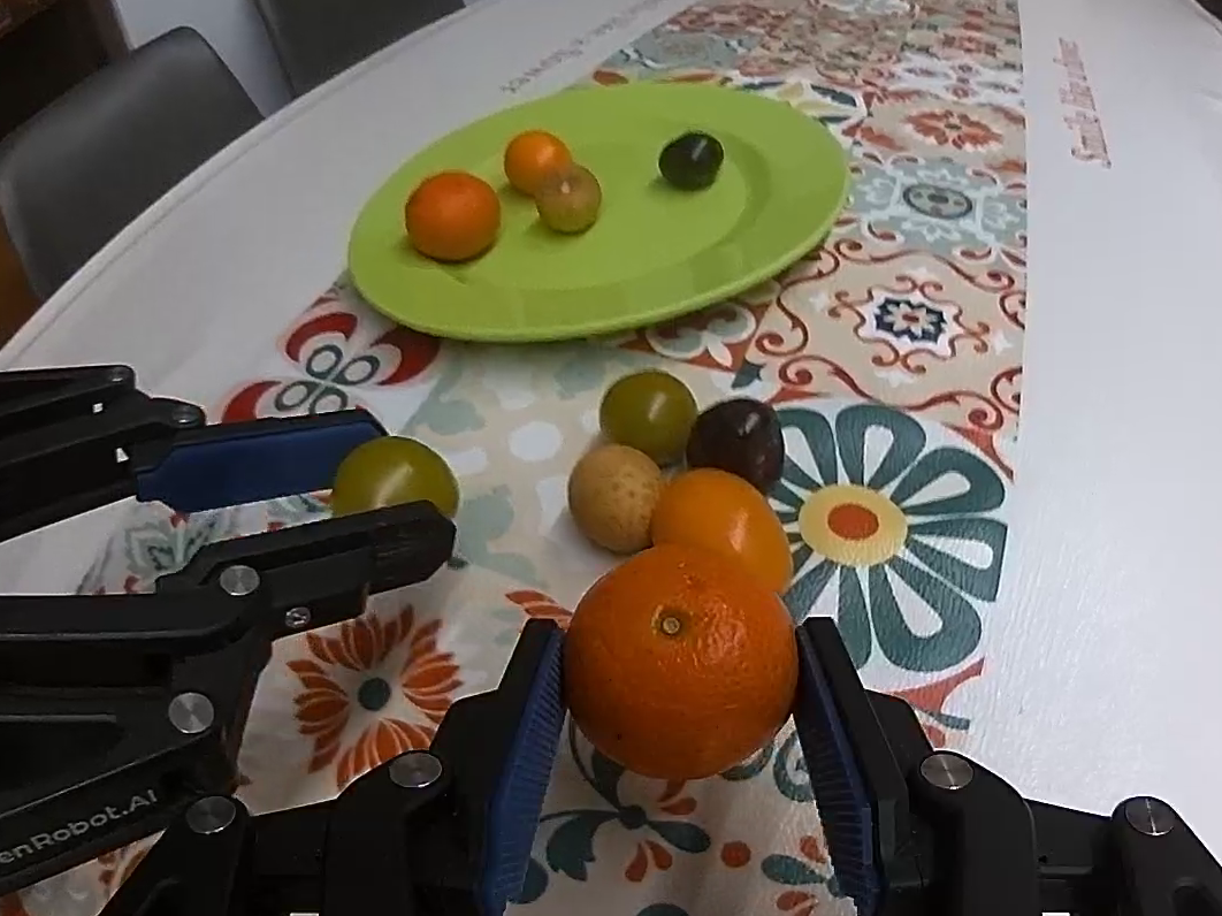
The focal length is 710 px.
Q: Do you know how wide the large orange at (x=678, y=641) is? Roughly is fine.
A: 36 millimeters
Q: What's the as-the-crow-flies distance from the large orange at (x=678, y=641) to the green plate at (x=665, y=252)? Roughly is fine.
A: 197 millimeters
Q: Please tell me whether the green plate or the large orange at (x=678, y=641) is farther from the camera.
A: the green plate
